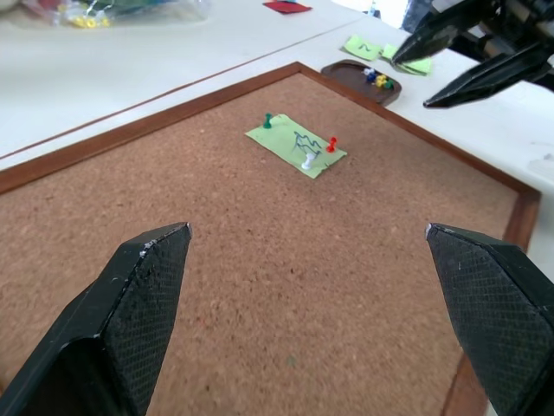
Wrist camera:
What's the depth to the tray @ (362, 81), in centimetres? 42.3 cm
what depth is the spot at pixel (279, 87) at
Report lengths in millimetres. 364 mm
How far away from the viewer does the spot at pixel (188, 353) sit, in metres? 0.163 m
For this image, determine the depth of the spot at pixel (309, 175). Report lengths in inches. 10.7 in
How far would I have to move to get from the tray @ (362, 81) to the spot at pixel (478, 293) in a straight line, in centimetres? 39.3 cm
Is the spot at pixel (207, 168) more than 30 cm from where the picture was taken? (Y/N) N
